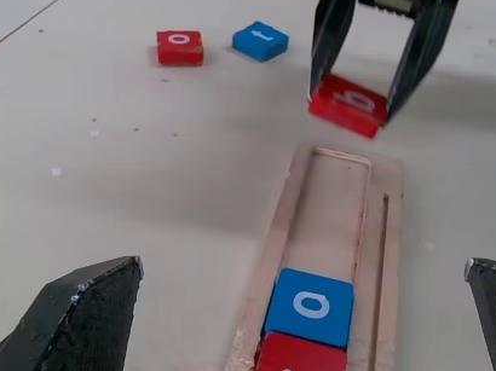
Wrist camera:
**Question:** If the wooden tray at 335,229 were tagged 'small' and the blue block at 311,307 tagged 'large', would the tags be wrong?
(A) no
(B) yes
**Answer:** B

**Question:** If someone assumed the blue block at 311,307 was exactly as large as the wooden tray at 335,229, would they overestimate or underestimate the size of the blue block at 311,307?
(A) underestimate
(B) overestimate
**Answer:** B

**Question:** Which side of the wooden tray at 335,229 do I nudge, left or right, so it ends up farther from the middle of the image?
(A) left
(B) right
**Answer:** A

